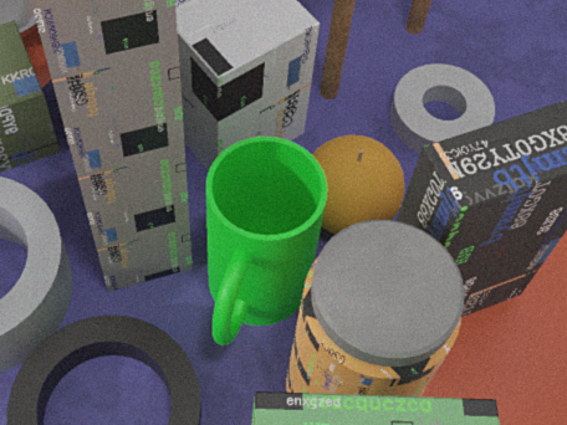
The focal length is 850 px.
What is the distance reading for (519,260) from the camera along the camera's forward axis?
499mm

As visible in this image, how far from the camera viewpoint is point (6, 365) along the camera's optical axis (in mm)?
513

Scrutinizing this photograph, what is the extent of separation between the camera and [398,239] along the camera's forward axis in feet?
1.34

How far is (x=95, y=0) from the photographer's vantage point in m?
0.33

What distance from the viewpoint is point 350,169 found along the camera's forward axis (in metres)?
0.53

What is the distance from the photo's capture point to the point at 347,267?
1.307 feet

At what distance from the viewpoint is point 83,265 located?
21.83 inches

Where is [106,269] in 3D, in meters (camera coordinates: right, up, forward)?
(-0.108, -0.034, 0.518)

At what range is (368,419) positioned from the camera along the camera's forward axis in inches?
13.11

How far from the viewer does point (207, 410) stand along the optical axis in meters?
0.51
